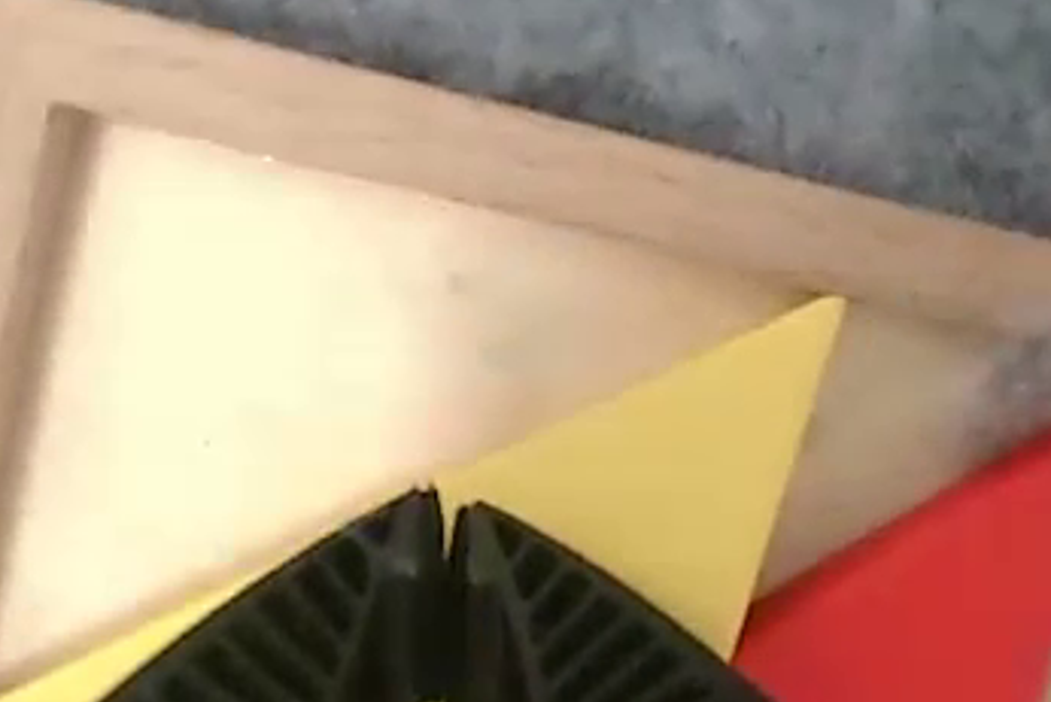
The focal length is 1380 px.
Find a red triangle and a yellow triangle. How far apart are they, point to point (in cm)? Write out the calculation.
Red triangle: pixel (912, 645), depth ≈ 12.9 cm
Yellow triangle: pixel (663, 478), depth ≈ 12.8 cm
Gap across the image ≈ 2.8 cm
Depth gap = 12.9 - 12.8 = 0.1 cm
Total distance = sqrt(gap across the image^2 + depth gap^2) = sqrt(2.8^2 + 0.1^2) = 2.8 cm
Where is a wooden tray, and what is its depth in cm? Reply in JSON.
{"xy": [226, 287], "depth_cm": 13.1}
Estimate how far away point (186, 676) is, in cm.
9.9
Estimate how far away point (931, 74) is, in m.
0.131
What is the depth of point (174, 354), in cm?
13.2
